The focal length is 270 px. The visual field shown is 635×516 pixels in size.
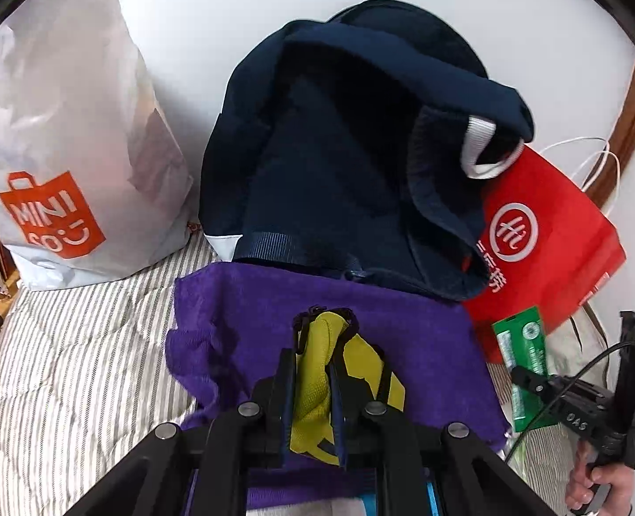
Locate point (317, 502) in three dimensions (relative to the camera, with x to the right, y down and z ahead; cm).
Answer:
(0.2, 19.8, 15.4)

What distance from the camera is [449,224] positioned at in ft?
0.872

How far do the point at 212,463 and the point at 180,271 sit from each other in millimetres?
267

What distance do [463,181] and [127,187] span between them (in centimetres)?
36.9

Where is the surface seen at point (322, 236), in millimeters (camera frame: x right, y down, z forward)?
(6, -24, 298)

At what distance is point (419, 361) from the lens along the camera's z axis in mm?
291

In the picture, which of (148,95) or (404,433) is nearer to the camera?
(404,433)

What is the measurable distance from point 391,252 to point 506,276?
0.556 feet

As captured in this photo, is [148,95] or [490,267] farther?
[490,267]

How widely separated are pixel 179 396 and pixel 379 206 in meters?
0.306

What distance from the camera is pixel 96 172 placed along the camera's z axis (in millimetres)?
133

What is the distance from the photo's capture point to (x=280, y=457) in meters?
0.056

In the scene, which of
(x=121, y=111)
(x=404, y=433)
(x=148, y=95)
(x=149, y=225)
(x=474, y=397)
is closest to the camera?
(x=404, y=433)

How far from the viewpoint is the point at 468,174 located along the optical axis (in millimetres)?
224

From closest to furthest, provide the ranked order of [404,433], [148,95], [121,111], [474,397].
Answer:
[404,433]
[121,111]
[148,95]
[474,397]

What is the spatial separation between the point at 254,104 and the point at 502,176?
356mm

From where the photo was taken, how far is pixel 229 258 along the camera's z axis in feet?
0.894

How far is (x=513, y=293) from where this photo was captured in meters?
0.288

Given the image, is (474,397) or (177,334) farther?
(474,397)

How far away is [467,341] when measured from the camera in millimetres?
311

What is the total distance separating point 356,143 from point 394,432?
0.281 metres

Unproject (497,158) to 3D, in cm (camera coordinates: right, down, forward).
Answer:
(17.9, -10.5, 21.5)

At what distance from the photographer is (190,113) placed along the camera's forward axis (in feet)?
0.908
